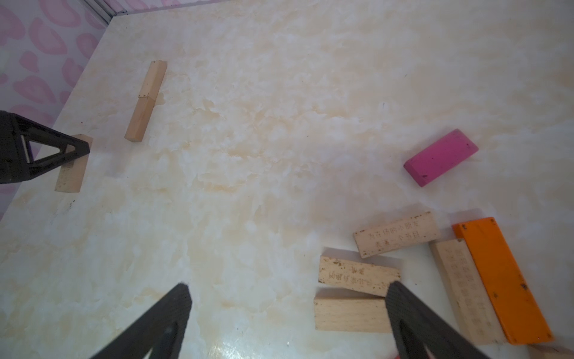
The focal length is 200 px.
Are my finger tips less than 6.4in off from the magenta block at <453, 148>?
nope
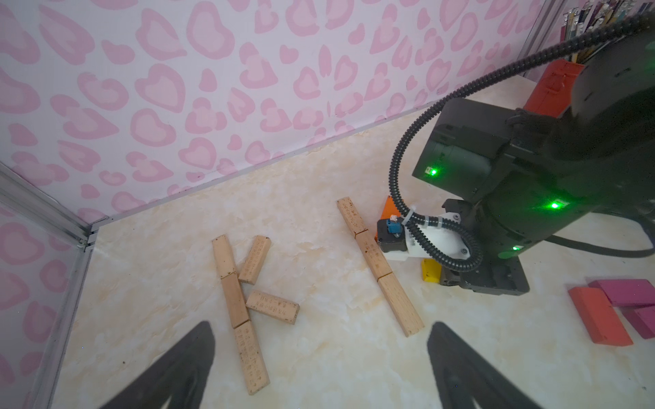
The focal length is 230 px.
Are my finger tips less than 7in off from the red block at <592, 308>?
nope
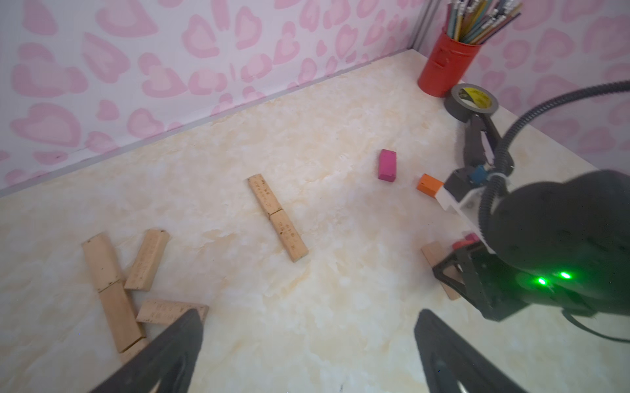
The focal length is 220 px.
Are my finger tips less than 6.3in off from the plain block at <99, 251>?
nope
